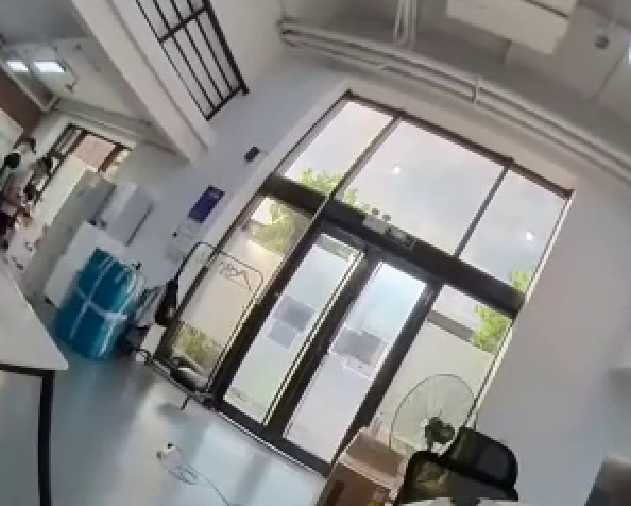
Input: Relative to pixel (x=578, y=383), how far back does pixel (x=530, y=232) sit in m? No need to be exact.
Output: 1.1 meters
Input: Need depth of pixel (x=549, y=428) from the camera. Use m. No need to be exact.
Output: 2.1 meters
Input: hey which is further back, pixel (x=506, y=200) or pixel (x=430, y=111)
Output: Pixel (x=430, y=111)
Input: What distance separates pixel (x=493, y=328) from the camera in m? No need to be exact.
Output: 2.9 meters
